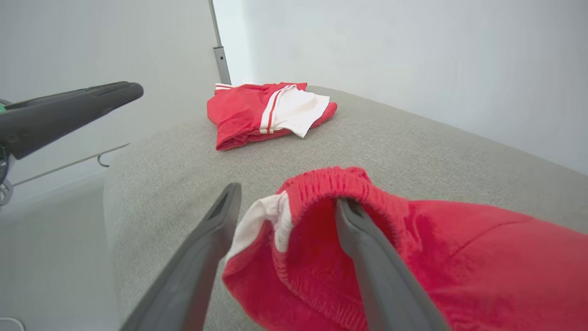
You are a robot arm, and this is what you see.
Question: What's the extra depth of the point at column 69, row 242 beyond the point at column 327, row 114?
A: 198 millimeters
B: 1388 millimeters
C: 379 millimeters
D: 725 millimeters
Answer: C

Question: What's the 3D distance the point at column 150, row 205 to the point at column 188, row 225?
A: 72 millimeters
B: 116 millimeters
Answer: A

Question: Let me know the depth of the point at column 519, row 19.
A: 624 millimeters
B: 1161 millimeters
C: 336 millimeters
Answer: C

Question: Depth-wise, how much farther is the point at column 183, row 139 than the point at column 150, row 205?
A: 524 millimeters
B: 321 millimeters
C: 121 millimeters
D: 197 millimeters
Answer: C

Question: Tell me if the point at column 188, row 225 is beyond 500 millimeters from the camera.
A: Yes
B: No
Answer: B

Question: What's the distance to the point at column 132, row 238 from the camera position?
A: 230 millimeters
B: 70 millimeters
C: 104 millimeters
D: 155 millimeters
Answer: A

